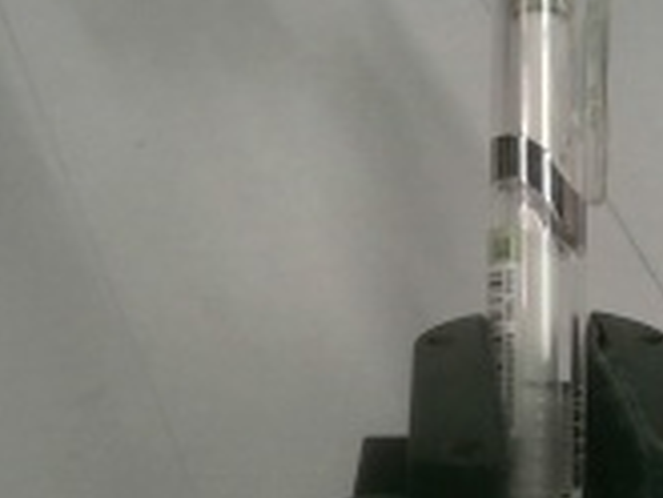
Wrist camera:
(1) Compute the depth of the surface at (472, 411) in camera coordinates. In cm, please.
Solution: approximately 7.7 cm
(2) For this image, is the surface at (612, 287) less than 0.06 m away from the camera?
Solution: no
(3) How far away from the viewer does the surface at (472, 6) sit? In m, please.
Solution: approximately 0.183 m
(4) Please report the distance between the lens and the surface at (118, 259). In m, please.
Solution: approximately 0.175 m
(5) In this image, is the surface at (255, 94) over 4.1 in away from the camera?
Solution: yes
